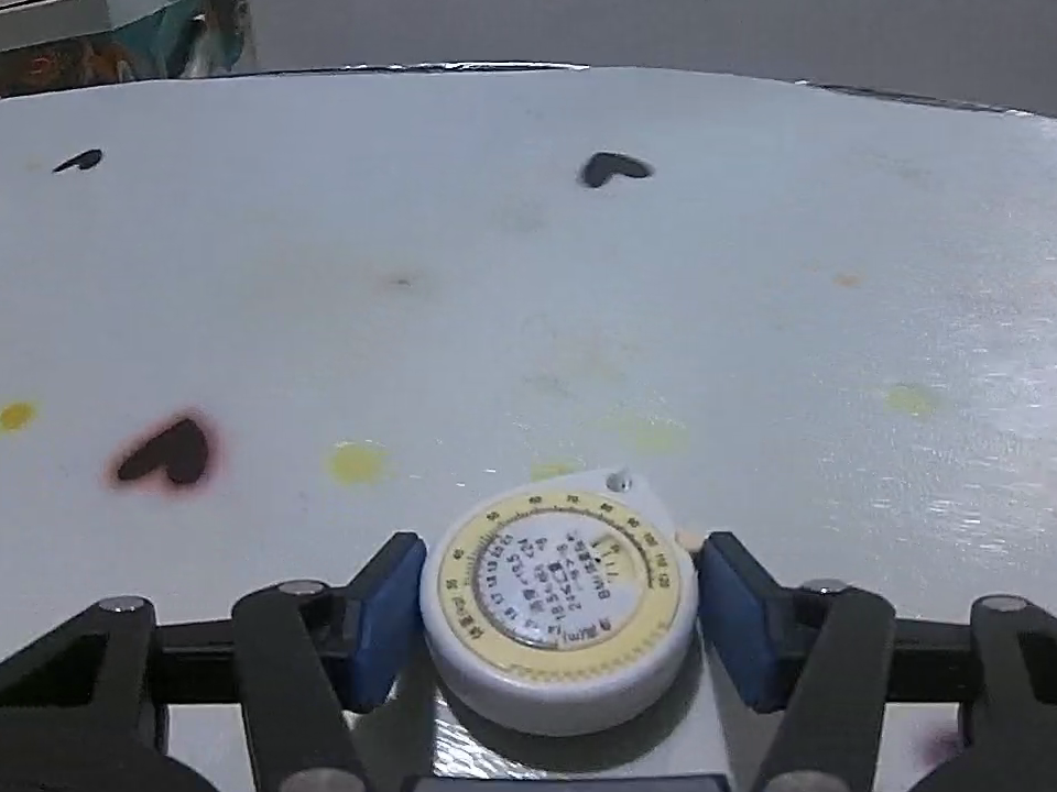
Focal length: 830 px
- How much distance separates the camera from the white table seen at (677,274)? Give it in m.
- 0.268 metres
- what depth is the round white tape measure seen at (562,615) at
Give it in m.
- 0.139 metres
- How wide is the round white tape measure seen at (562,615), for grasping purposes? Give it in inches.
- 1.9 inches
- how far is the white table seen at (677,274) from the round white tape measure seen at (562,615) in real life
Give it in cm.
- 15.3 centimetres
